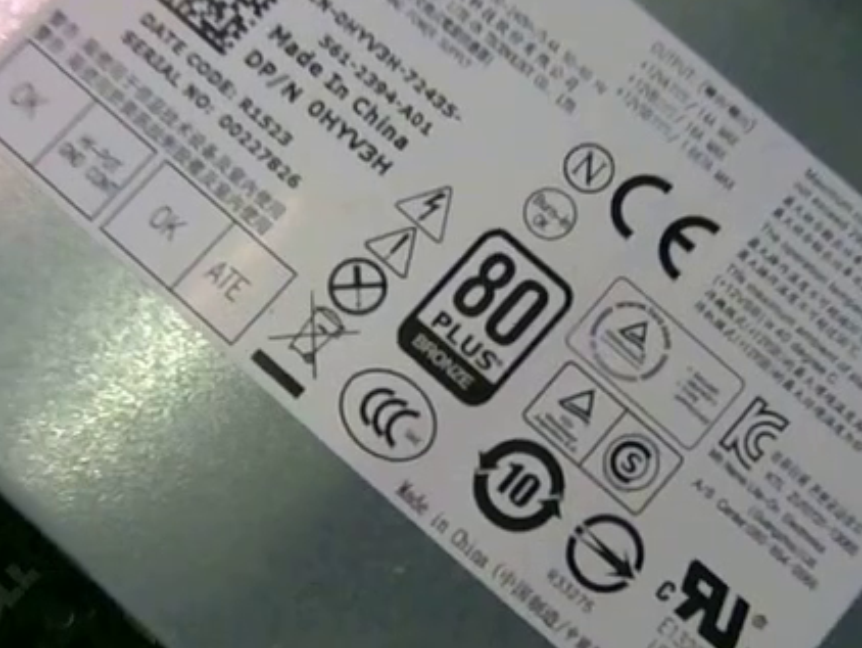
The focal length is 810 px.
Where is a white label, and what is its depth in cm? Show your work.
Pixel: (648, 371)
Edge pixels: (328, 443), (675, 39)
Size in pixels = √((675 - 328)² + (443 - 39)²) = 533 px
Physical size ≈ 4.3 cm
Depth = focal length × physical size / size in pixels = 810 × 4.3 / 533 = 6.5 cm
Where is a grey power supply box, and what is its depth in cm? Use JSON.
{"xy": [534, 342], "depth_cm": 6.3}
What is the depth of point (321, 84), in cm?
6.4
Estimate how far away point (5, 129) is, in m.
0.063
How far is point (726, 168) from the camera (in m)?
0.065
